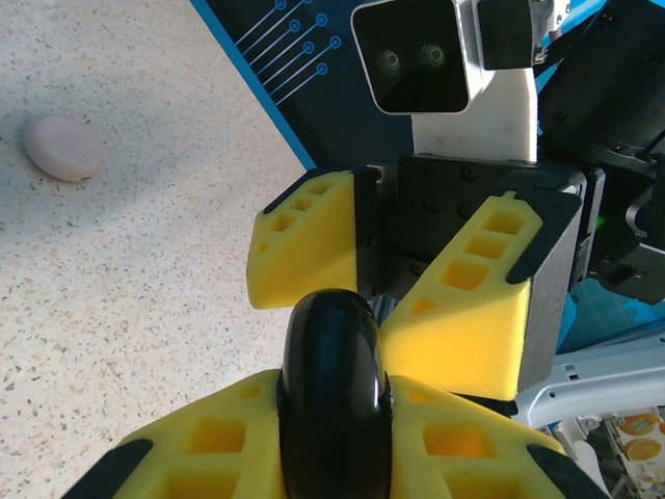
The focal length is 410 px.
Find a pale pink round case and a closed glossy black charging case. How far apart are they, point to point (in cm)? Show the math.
Pale pink round case: pixel (62, 148), depth ≈ 27.1 cm
Closed glossy black charging case: pixel (333, 333), depth ≈ 7.7 cm
Gap across the image ≈ 20.1 cm
Depth gap = 27.1 − 7.7 = 19.4 cm
Total distance = √(gap across the image² + depth gap²) = √(20.1² + 19.4²) = 27.9 cm
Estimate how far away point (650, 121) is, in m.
0.17
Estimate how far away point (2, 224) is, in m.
0.24
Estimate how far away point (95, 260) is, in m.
0.28
